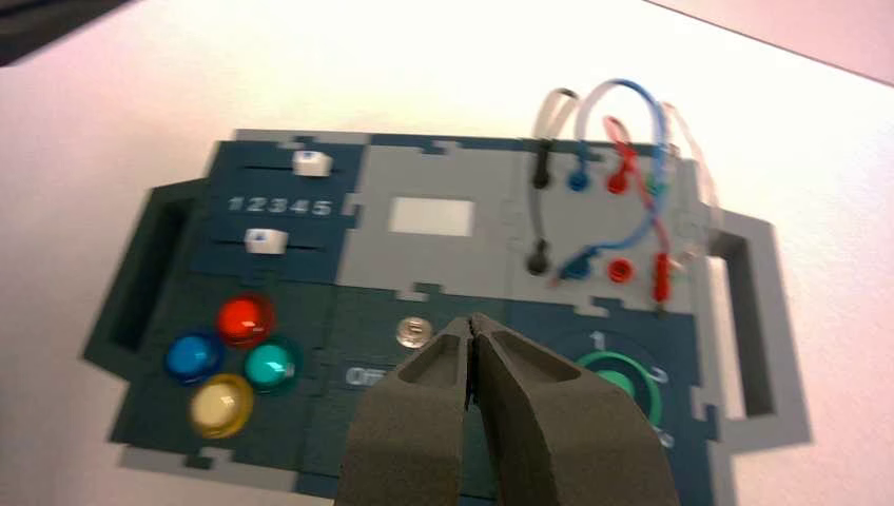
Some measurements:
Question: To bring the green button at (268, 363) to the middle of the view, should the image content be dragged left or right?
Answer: right

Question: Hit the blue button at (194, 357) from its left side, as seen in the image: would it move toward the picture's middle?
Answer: yes

